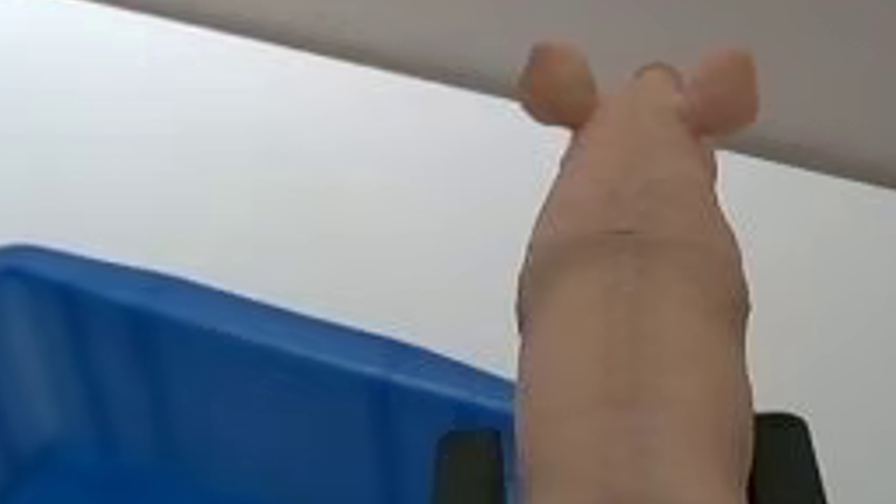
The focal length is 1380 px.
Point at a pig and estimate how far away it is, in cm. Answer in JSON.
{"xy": [631, 337], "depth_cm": 16.1}
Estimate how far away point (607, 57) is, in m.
0.566
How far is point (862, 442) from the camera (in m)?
0.429
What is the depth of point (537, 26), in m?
0.572
